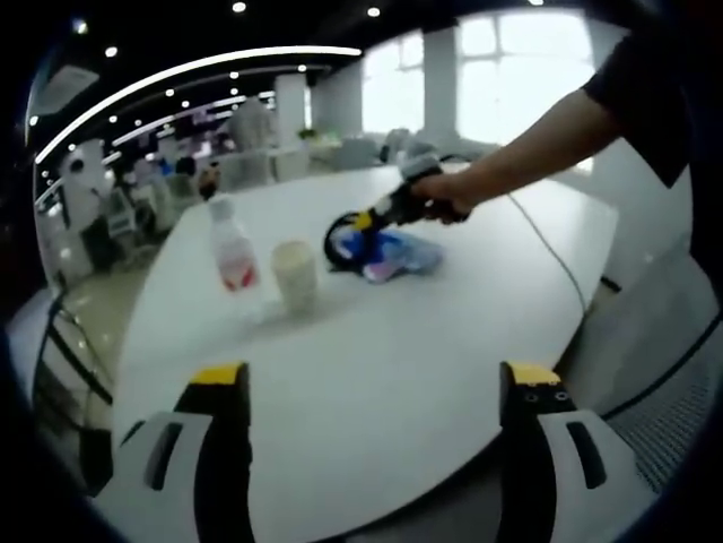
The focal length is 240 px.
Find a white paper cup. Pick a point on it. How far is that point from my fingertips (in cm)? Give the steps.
Where the fingertips would meet: pixel (366, 358), depth ≈ 12.4 cm
White paper cup: pixel (292, 257), depth ≈ 30.2 cm
Forward = object depth − fingertip depth = 30.2 − 12.4 = 17.8 cm
Right of the fingertips ≈ -10.0 cm
Down from the fingertips ≈ -6.2 cm
Distance = √(forward² + right² + down²) = √(17.8² + (-10.0)² + (-6.2)²) = 21.3 cm
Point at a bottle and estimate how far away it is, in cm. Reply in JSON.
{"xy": [234, 257], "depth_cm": 24.8}
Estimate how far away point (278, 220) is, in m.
0.62
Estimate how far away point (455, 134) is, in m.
1.70
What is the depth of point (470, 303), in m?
0.34
